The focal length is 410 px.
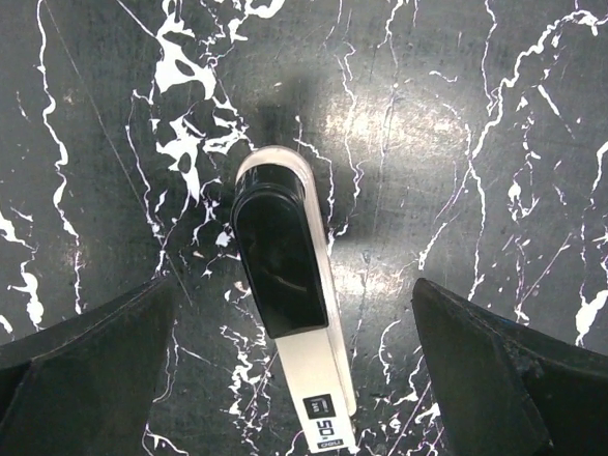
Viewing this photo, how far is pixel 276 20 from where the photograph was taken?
0.18 metres

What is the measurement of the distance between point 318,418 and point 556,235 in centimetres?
15.2

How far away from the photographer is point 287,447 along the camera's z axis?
0.24 metres

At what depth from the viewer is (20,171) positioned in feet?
0.64

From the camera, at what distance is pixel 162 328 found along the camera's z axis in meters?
0.13

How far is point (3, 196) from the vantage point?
7.77 inches

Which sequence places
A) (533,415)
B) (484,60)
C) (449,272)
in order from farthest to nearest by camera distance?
(449,272) → (484,60) → (533,415)

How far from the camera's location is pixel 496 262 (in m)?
0.21

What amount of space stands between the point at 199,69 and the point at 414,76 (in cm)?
9.9

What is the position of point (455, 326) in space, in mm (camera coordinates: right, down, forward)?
(42, 27, 112)

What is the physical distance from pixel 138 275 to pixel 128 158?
2.37 inches

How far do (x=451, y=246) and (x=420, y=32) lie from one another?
0.10m

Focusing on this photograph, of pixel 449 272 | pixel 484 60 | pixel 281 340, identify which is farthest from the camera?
pixel 449 272

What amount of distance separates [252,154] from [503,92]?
0.399 ft

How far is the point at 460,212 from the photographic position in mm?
206

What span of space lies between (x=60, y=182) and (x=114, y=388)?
0.449 ft

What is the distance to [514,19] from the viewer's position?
18.4 cm

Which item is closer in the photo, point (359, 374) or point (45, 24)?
point (45, 24)

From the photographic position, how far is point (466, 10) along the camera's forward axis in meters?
0.18

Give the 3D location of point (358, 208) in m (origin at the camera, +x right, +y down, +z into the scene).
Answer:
(0.027, -0.009, 0.204)

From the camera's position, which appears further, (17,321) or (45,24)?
(17,321)

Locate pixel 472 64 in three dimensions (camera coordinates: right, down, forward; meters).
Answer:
(0.078, -0.075, 0.188)

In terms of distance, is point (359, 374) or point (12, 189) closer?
point (12, 189)
